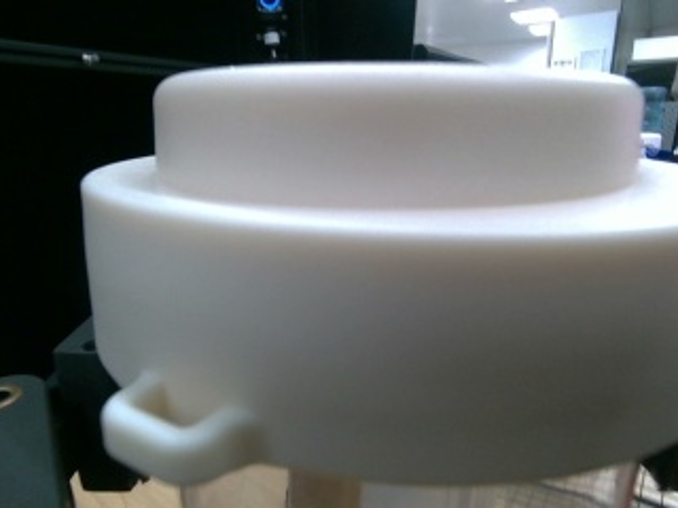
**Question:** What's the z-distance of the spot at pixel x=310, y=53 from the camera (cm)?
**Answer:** 132.9 centimetres

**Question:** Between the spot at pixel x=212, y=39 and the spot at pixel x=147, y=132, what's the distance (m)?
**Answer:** 0.299 metres

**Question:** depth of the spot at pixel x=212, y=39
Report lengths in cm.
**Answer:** 114.6 centimetres

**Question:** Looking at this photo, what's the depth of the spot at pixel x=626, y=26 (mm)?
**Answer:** 3461 millimetres

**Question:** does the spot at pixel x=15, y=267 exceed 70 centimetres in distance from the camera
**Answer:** yes

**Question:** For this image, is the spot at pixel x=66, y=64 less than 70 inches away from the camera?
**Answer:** yes

